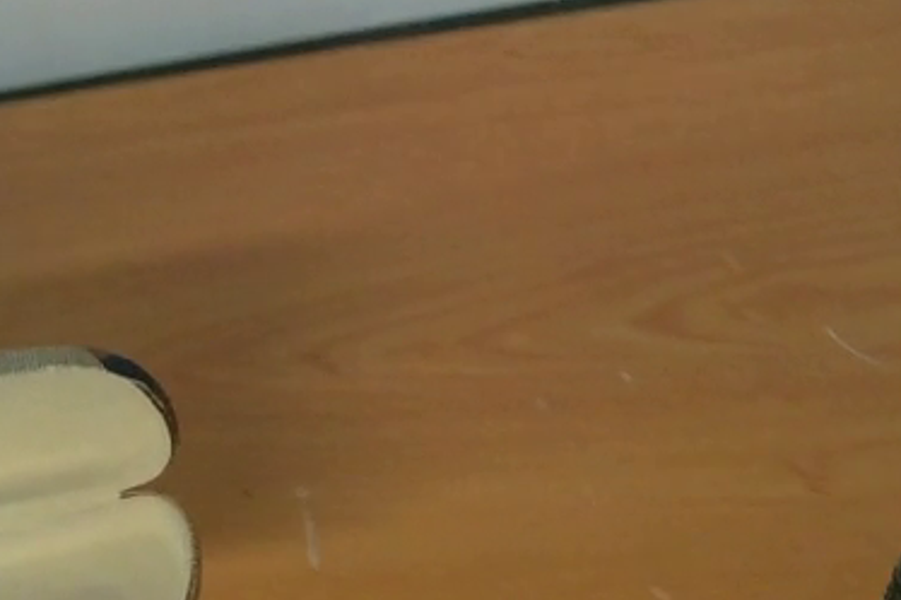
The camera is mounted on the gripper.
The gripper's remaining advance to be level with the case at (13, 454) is 150 mm.
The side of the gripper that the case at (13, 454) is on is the left.
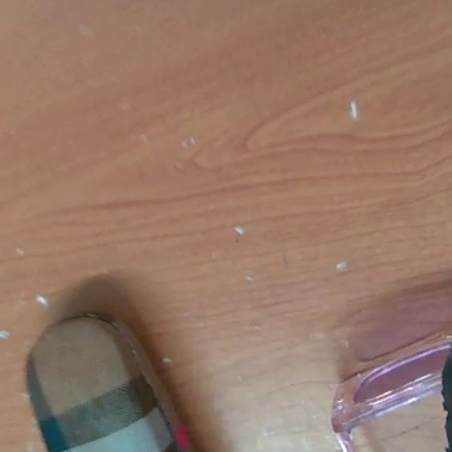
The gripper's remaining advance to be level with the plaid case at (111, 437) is 81 mm.
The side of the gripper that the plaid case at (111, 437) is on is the left.
